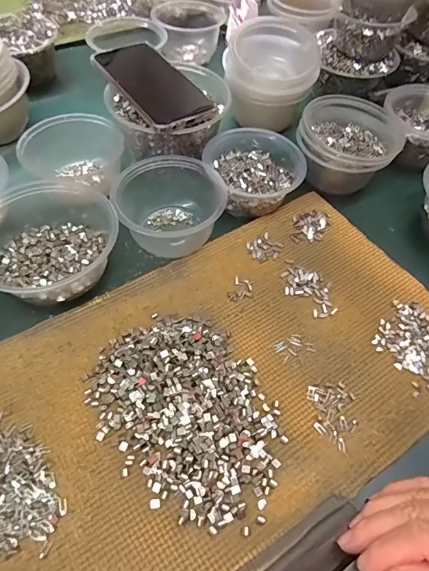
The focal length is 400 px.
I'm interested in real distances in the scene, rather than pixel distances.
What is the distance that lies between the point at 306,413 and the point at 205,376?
9.0 centimetres

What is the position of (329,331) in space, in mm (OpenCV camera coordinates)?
(110, 44, 384)

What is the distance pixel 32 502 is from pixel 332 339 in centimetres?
27.8

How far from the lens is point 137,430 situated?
31.7cm

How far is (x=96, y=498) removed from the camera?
11.53 inches

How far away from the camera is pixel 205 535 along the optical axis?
0.281 meters

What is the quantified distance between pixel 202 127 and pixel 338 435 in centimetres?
34.1

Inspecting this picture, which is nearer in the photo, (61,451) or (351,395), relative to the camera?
(61,451)

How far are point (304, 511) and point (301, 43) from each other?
0.536 m

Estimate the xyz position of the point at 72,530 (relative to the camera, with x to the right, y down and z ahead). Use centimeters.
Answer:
(-9.9, 17.1, 28.0)

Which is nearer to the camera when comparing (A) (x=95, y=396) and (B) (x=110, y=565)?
(B) (x=110, y=565)

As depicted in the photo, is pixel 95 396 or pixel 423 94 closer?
pixel 95 396

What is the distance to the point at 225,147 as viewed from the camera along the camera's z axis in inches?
19.06

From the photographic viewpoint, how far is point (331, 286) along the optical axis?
1.344 ft

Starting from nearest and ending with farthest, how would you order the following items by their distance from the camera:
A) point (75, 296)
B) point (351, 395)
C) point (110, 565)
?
1. point (110, 565)
2. point (351, 395)
3. point (75, 296)

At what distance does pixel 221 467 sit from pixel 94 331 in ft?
0.546

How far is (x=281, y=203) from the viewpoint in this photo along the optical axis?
18.61 inches

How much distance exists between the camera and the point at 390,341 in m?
0.375

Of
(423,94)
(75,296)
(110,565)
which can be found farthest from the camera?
(423,94)

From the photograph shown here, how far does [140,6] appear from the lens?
28.35 inches

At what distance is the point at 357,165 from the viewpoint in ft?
1.444

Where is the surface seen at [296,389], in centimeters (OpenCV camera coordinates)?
(7.0, 9.0, 34.6)

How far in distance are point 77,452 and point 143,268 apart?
0.625ft
